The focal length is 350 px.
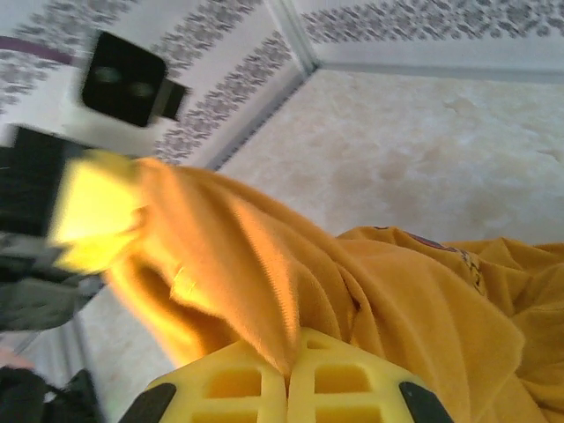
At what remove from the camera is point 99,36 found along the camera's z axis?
168mm

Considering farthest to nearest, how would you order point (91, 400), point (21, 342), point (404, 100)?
point (21, 342)
point (404, 100)
point (91, 400)

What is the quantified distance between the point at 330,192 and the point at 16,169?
40.8cm

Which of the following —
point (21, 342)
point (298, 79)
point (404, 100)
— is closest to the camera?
point (404, 100)

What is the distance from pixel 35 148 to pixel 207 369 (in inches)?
6.03

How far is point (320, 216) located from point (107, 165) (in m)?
0.383

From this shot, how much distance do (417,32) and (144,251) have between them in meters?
0.617

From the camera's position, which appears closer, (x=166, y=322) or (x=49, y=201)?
(x=166, y=322)

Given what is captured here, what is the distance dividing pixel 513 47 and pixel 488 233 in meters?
0.304

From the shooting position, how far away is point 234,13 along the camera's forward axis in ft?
2.291

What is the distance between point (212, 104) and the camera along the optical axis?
73.9 centimetres

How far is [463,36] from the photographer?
524 mm

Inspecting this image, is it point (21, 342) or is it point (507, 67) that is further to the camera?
point (21, 342)

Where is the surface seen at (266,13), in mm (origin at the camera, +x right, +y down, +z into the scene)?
(-33, -431, 736)

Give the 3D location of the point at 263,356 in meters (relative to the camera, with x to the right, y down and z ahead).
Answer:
(-0.004, 0.031, 0.076)

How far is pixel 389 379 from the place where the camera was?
0.212 feet

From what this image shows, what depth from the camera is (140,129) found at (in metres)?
0.196

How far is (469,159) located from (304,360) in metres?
0.437

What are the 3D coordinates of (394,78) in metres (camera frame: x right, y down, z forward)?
(0.200, -0.243, 0.614)

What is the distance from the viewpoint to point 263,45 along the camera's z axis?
75.8 cm

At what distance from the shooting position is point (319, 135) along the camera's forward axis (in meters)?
0.620

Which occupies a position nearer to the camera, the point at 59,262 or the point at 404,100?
the point at 59,262

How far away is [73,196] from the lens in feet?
0.419
